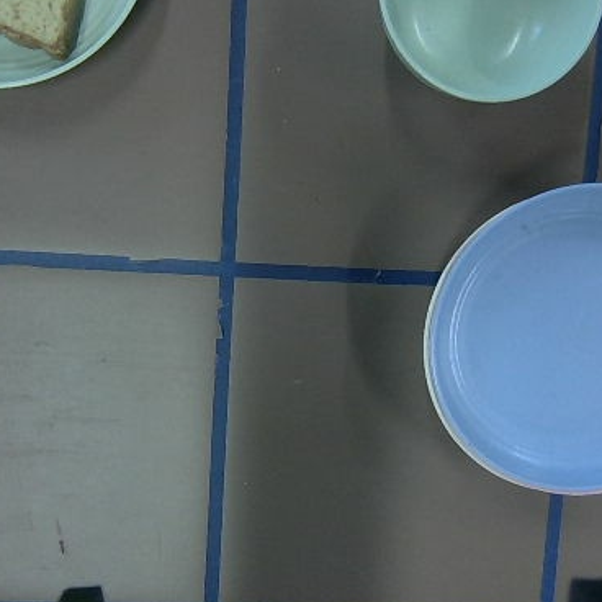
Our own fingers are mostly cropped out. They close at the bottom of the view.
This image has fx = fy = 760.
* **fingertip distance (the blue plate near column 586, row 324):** 41.6 centimeters
